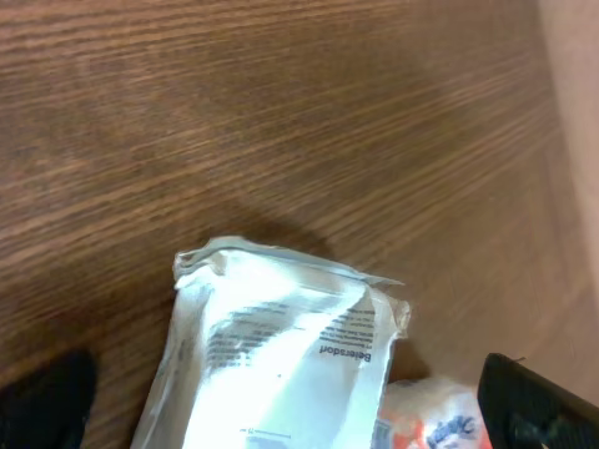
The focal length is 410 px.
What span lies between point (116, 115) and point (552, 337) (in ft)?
0.850

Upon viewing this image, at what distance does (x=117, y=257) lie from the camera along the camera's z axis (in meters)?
0.104

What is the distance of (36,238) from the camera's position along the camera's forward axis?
9.4cm

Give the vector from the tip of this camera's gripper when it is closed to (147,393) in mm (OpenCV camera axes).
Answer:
(-38, 12, 14)

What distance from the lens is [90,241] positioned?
3.97 inches

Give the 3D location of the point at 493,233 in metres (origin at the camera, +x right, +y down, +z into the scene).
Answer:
(0.098, 0.005, 0.207)

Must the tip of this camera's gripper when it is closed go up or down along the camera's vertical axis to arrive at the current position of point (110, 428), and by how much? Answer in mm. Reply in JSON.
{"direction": "down", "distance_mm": 19}

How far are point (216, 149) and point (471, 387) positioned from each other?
0.529 ft

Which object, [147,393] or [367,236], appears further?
[367,236]

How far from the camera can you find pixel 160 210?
11.1 centimetres

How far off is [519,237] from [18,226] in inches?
8.90

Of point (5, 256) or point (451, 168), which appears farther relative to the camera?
point (451, 168)

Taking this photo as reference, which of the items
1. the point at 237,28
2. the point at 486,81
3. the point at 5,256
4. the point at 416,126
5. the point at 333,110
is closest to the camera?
the point at 5,256

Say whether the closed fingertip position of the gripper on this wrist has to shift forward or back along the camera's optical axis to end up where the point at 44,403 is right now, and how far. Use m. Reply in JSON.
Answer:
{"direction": "back", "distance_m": 0.020}

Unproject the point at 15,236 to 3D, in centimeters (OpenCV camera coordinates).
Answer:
(-6.6, 0.3, 9.2)

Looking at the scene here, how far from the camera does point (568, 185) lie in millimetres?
255

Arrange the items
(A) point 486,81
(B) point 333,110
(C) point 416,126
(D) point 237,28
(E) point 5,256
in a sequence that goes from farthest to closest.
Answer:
(A) point 486,81
(C) point 416,126
(B) point 333,110
(D) point 237,28
(E) point 5,256

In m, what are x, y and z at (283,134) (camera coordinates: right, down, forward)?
(-0.005, -0.030, 0.134)

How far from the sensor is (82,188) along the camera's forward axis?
0.100m

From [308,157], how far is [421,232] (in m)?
0.065

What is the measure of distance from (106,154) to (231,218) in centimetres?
3.9

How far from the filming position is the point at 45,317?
9.5 cm

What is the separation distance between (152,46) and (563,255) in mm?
256

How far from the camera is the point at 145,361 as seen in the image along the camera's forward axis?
108mm

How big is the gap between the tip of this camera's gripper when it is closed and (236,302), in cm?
2.0

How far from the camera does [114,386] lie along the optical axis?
0.340ft

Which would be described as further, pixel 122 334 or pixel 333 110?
pixel 333 110
